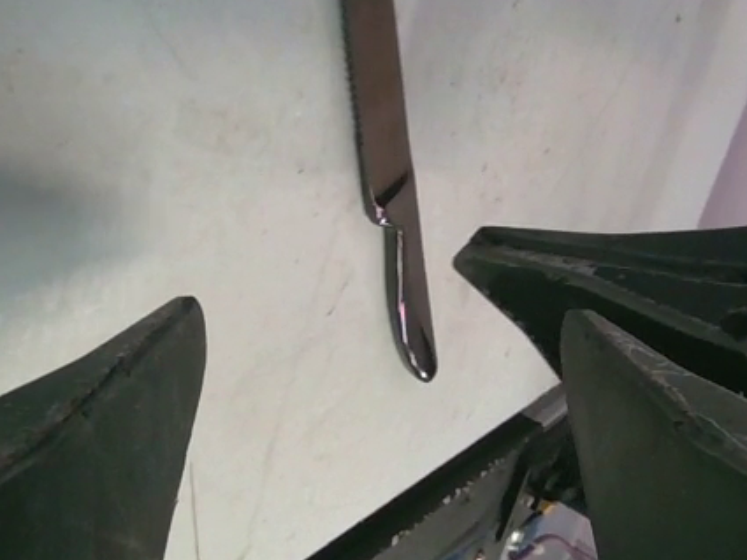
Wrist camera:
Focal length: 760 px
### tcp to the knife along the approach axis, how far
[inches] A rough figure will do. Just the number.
3

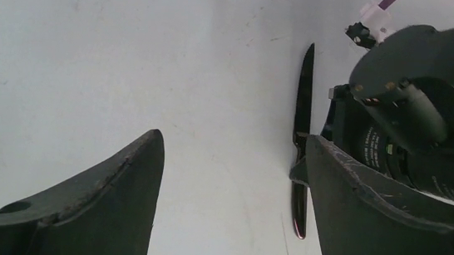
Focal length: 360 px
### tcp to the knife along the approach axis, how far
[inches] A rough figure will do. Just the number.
7

